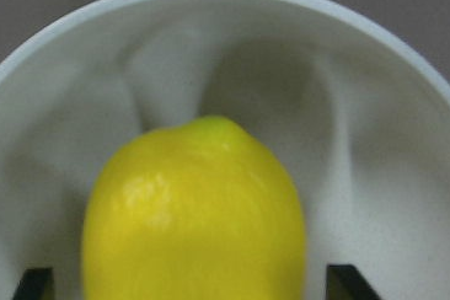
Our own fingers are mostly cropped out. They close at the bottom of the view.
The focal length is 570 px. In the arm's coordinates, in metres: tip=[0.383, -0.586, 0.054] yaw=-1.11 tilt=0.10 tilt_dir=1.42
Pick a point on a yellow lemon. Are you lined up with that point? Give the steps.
Yellow lemon: pixel (196, 237)
Where the gripper would land: (187, 289)
Error right in the picture ≈ 0.003 m
Error up in the picture ≈ 0.017 m
Picture right, in the arm's axes = (cos(yaw), sin(yaw)) = (cos(-1.11), sin(-1.11)) = (0.445, -0.896)
Picture up, in the arm's axes = (-sin(yaw), cos(yaw)) = (0.896, 0.445)
Move = error right · picture right + error up · picture up = 0.003 · (0.445, -0.896) + 0.017 · (0.896, 0.445) = (0.017, 0.005) m
Target = tip + move = (0.383, -0.586) + (0.017, 0.005) = (0.400, -0.581) m
Length of the move = √(0.017² + 0.005²) = 0.018 m
Lined up (within 0.02 m)? 0.018 < 0.02, so yes
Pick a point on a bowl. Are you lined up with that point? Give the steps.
Bowl: pixel (386, 156)
Where the gripper would land: (187, 289)
Error right in the picture ≈ 0.069 m
Error up in the picture ≈ 0.028 m
Picture right, in the arm's axes = (cos(yaw), sin(yaw)) = (cos(-1.11), sin(-1.11)) = (0.445, -0.896)
Picture up, in the arm's axes = (-sin(yaw), cos(yaw)) = (0.896, 0.445)
Move = error right · picture right + error up · picture up = 0.069 · (0.445, -0.896) + 0.028 · (0.896, 0.445) = (0.056, -0.049) m
Target = tip + move = (0.383, -0.586) + (0.056, -0.049) = (0.439, -0.635) m
Length of the move = √(0.056² + (-0.049)²) = 0.074 m
Lined up (within 0.02 m)? 0.074 ≥ 0.02, so no
